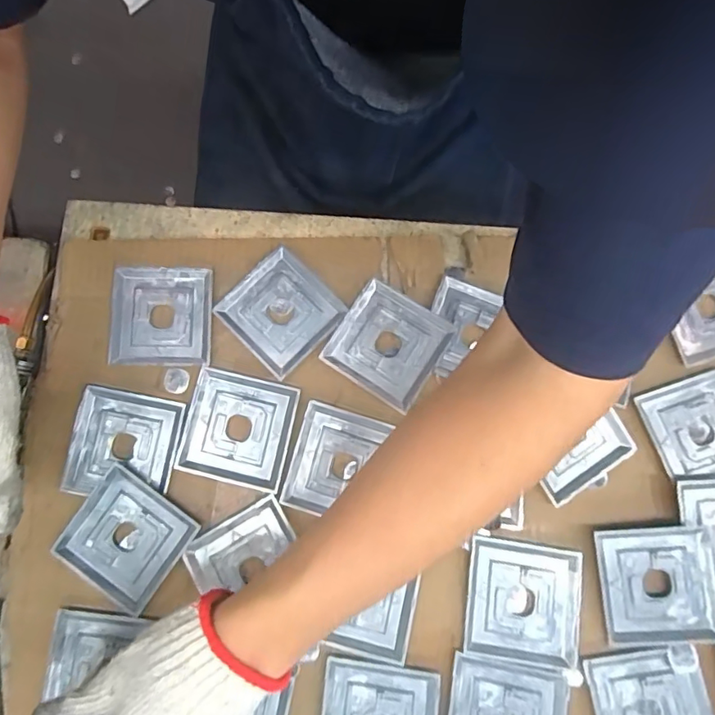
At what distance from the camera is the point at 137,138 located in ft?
4.016

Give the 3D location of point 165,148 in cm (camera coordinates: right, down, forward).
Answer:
(-51.6, -56.1, 126.7)

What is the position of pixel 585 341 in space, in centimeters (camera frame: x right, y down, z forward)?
(10.4, -1.0, 26.2)

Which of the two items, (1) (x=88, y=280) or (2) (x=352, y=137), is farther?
(2) (x=352, y=137)

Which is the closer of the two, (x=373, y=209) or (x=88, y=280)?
(x=88, y=280)

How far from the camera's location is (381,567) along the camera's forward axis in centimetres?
27.9

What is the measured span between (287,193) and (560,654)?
18.58 inches

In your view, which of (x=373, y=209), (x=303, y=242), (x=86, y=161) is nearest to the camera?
(x=303, y=242)

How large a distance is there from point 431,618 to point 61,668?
30.1 centimetres

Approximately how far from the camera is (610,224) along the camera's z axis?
0.256 metres

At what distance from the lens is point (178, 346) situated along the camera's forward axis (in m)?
0.443

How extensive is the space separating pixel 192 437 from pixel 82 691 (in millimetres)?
185

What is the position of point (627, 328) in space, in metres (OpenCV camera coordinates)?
(0.118, -0.015, 0.253)

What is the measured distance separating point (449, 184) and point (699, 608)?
1.364ft

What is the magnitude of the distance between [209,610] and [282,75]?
46.7 centimetres

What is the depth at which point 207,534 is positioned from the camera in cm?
43.2

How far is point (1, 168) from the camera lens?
0.327 meters

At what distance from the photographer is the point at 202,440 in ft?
1.440

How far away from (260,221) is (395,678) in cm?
40.4

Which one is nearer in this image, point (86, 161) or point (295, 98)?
point (295, 98)

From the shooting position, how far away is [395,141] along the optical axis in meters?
0.512

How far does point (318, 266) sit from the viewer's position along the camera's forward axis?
0.472m

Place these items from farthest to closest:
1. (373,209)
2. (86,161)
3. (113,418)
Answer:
(86,161) > (373,209) > (113,418)
